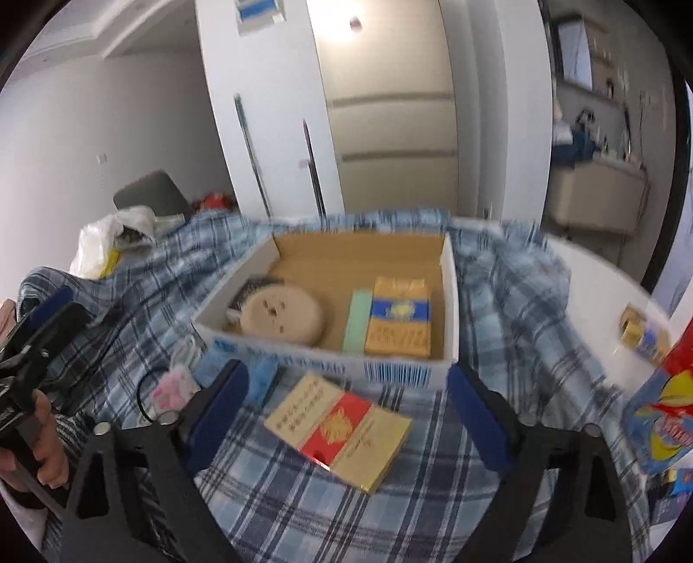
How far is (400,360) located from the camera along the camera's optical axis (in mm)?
175

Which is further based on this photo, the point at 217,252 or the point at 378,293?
the point at 217,252

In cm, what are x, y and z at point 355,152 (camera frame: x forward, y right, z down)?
(101.4, 4.2, -57.4)

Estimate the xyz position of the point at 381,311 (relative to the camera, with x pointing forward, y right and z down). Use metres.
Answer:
(0.232, 0.031, 0.019)

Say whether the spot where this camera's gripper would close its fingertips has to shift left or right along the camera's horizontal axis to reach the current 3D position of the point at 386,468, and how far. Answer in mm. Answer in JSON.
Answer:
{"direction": "right", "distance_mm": 24}

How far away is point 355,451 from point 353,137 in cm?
110.6

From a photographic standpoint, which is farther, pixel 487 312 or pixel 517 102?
pixel 517 102

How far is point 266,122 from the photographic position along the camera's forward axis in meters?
1.409

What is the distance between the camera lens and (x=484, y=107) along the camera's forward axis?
3.436ft

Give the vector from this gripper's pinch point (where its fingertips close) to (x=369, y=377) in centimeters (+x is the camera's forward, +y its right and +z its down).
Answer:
(7.0, 1.7, 3.3)

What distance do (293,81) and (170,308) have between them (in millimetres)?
1559

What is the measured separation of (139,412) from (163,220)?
54.6cm

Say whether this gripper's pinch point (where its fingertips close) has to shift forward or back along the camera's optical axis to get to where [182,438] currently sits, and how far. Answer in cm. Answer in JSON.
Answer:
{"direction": "back", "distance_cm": 7.1}

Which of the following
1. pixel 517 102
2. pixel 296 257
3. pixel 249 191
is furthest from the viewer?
pixel 249 191

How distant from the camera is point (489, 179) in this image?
1237mm

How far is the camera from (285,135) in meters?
1.458

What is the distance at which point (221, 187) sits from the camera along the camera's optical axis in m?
3.134

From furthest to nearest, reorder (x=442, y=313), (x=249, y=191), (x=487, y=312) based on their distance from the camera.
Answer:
(x=249, y=191) > (x=442, y=313) > (x=487, y=312)

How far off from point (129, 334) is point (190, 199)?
313.7cm

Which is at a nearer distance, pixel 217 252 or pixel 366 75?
pixel 217 252

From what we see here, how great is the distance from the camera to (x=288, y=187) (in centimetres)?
169.2

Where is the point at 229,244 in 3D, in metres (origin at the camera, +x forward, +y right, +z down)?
(0.457, -0.216, -0.084)

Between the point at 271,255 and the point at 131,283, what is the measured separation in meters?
0.260

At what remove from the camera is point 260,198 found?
1785 millimetres

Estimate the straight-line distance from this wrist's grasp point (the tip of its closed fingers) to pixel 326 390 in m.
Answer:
0.066

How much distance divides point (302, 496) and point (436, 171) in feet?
3.742

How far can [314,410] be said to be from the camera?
16.7 cm
